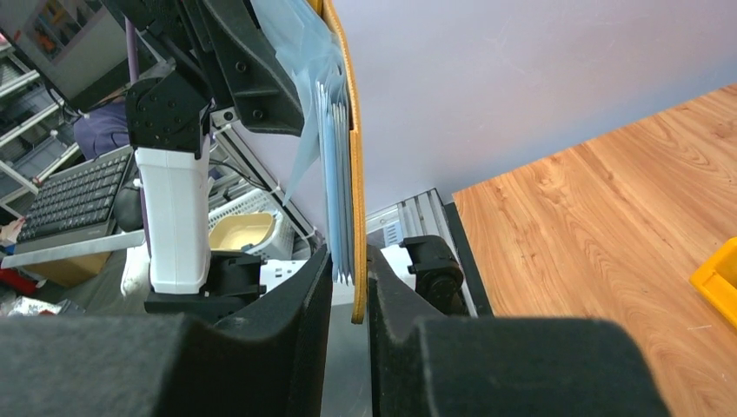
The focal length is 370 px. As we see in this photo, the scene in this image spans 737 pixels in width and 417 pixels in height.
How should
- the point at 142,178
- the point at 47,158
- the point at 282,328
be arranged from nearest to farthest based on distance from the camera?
the point at 282,328, the point at 142,178, the point at 47,158

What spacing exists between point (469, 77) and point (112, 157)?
627 millimetres

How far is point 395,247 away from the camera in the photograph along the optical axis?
512 millimetres

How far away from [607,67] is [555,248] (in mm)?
351

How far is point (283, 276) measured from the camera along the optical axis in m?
0.461

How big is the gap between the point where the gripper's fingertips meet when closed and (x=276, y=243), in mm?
670

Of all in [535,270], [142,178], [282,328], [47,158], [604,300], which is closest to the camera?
[282,328]

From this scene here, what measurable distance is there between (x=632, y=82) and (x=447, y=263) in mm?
524

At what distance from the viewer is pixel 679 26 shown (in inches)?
24.50

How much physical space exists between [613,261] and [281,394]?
586 mm

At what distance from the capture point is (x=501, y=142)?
2.439ft

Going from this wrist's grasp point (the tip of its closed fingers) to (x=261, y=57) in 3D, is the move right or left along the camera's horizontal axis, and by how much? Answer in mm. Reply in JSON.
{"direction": "left", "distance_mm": 49}

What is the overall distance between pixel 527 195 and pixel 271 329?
27.12 inches

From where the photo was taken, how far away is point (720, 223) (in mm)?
489

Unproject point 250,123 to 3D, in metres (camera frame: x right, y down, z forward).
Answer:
(-0.073, -0.052, 0.237)

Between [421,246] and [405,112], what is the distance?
30.1cm

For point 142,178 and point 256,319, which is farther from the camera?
point 142,178

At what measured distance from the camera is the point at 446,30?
0.617m

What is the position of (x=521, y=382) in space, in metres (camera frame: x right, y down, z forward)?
(0.013, 0.014, 0.030)

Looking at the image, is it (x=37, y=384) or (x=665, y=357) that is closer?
(x=37, y=384)

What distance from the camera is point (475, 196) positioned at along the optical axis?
74.1cm

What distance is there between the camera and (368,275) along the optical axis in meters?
0.114

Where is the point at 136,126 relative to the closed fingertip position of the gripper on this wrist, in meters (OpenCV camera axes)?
(-0.182, -0.085, 0.155)

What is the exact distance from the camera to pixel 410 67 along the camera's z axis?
65.0cm

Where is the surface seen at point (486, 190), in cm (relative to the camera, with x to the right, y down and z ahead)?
(23.9, -3.1, 73.8)

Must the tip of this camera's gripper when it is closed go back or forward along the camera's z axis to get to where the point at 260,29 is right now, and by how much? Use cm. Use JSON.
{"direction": "forward", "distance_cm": 5.3}

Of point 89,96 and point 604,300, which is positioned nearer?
point 604,300
